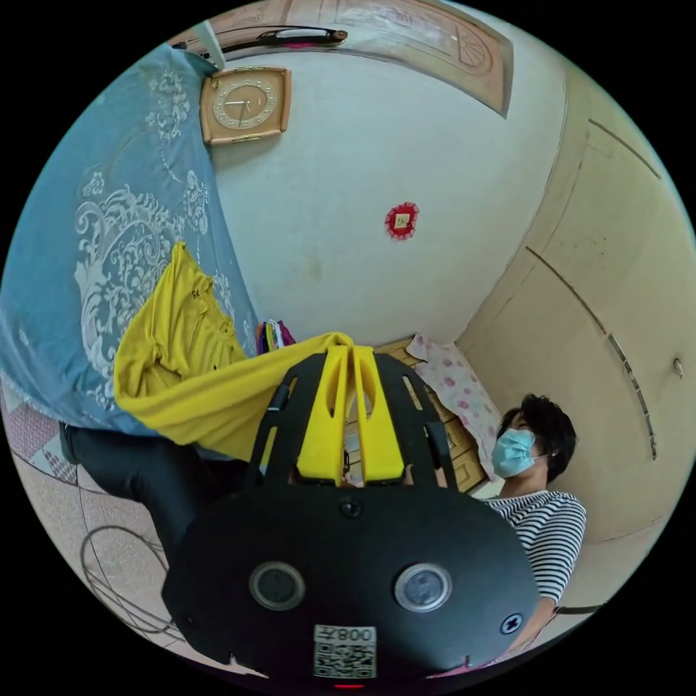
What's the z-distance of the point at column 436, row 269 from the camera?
7 feet
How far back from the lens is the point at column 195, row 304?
2 feet
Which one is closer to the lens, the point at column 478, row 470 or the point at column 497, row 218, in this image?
the point at column 497, row 218
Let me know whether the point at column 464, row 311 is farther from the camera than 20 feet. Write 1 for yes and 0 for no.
0
